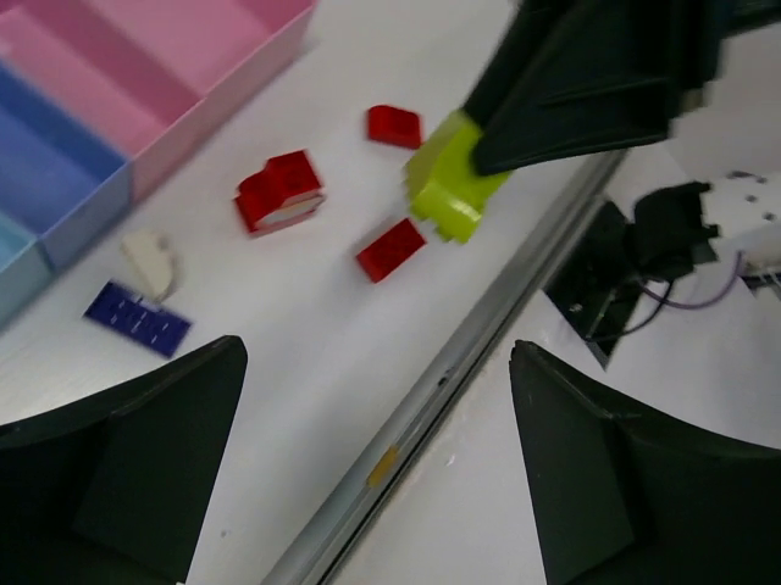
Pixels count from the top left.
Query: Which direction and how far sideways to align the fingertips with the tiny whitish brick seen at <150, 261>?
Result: 6.4 inches to the left
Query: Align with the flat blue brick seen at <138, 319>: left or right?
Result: Left
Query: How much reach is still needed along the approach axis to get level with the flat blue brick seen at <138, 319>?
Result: ~4.7 inches
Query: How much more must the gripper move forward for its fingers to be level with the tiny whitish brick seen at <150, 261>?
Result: ~5.8 inches
